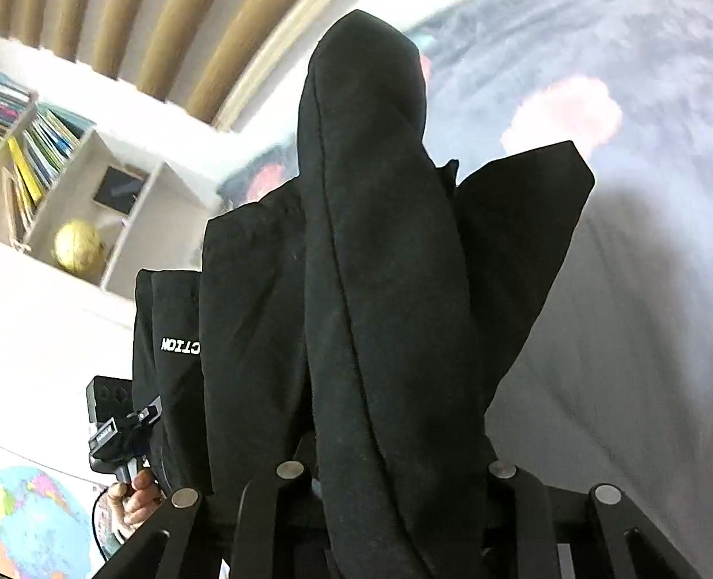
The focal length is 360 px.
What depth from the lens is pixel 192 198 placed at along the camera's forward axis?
1.42m

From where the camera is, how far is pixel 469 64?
49.7 centimetres

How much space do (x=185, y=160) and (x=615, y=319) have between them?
1424 millimetres

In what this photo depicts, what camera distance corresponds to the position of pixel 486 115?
43.6 cm

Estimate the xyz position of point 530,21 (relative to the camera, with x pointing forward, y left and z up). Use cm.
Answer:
(40.1, -26.2, 44.6)

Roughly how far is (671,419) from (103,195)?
1661 mm

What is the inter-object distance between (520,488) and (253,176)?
4.302 feet

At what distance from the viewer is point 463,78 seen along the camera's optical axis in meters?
0.50

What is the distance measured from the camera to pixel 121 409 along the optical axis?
0.35 m

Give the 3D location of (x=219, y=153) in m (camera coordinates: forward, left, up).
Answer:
(1.160, 0.506, 0.495)

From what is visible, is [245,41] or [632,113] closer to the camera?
[632,113]

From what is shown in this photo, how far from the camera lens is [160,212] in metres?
1.30

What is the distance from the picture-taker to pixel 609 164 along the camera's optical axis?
0.27 m

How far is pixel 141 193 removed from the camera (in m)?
1.21

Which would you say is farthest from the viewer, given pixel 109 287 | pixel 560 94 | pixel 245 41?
pixel 109 287

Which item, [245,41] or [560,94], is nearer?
[560,94]

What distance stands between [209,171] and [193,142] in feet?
0.53
